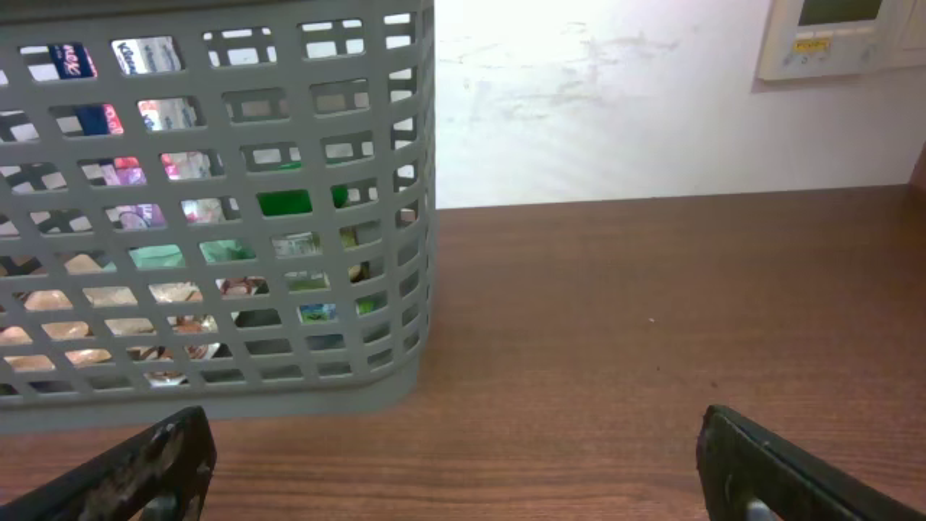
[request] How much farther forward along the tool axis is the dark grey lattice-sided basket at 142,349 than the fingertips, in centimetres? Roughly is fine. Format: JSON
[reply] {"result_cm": 17}
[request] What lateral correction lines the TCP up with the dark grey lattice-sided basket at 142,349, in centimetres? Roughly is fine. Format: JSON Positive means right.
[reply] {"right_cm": -20}
